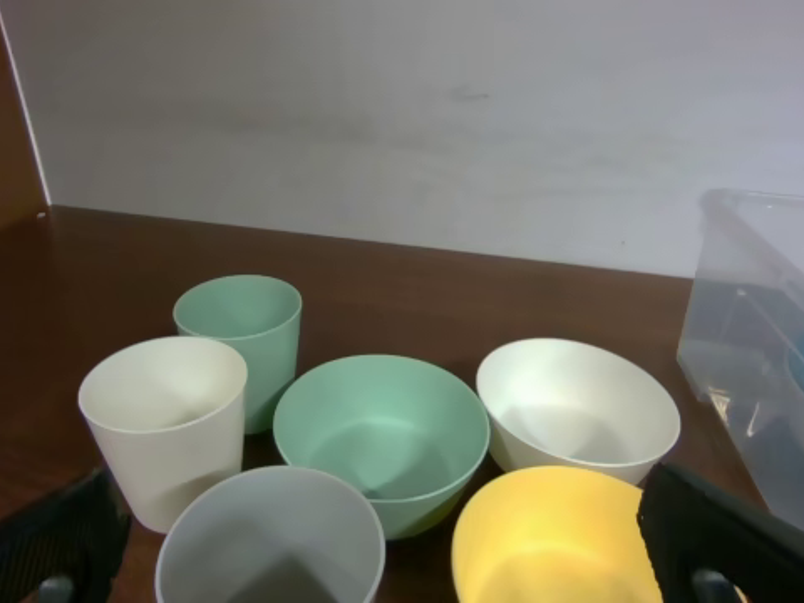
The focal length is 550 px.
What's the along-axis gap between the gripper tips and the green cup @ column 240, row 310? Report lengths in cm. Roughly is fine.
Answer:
about 26 centimeters
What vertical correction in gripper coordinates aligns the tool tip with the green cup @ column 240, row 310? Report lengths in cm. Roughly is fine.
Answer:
down: 10 centimeters
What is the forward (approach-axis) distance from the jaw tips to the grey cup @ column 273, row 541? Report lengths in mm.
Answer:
about 91 millimeters
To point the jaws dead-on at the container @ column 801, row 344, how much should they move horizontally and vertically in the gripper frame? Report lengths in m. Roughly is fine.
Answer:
right: 0.22 meters; down: 0.07 meters
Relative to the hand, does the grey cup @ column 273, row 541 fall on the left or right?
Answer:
left
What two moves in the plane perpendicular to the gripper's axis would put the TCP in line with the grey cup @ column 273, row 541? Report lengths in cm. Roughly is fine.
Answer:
left: 5 centimeters; down: 12 centimeters
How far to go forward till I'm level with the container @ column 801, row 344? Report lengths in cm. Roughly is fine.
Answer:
about 17 centimeters
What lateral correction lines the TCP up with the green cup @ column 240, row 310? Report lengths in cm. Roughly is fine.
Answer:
left: 10 centimeters
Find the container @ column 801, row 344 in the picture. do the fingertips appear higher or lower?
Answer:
lower
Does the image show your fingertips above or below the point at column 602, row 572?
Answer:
above
